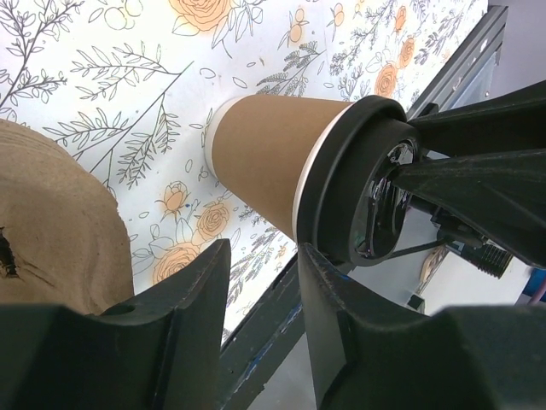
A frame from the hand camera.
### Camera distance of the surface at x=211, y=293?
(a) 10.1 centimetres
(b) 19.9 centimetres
a

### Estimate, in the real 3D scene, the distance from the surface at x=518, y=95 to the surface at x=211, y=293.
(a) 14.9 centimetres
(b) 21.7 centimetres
a

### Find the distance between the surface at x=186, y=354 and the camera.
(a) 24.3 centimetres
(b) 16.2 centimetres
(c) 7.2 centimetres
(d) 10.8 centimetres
c

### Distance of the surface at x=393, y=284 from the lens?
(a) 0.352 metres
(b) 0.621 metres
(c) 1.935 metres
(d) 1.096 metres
b

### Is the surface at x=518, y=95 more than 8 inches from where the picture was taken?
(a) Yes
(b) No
b

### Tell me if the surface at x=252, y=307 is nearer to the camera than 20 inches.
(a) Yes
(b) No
a

